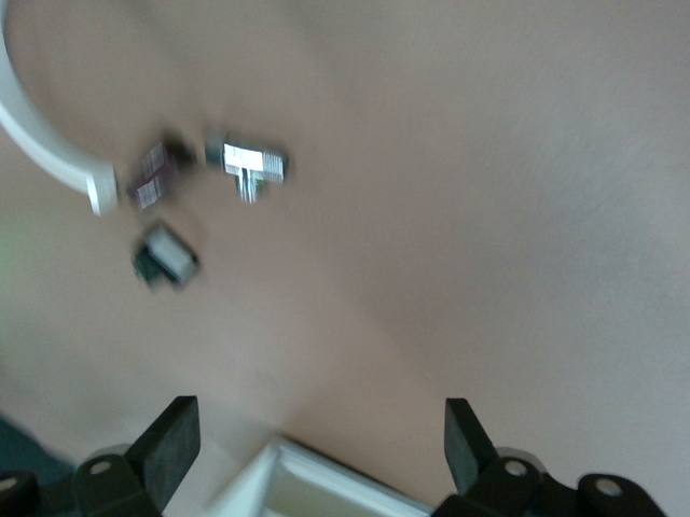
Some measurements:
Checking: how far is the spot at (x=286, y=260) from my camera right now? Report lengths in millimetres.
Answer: 369 mm.
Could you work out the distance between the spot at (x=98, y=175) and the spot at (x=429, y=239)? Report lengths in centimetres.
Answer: 27.4 cm.
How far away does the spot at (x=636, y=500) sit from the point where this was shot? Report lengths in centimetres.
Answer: 9.3 cm.
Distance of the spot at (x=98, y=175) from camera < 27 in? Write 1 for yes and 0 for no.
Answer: 1
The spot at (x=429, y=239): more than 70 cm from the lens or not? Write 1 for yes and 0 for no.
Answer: 0
